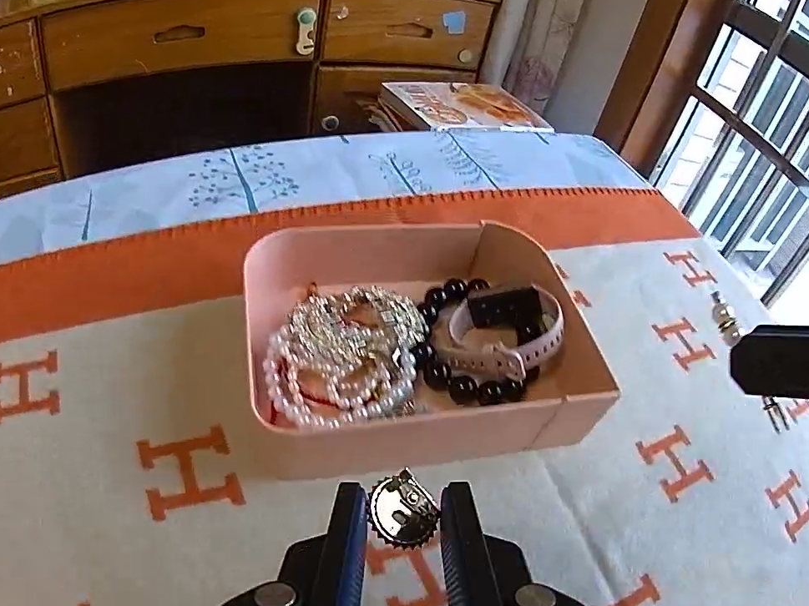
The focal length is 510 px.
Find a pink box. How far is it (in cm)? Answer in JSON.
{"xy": [381, 443], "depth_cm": 22.5}
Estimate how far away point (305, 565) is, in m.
0.09
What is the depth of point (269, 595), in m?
0.08
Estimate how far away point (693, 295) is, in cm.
38.5
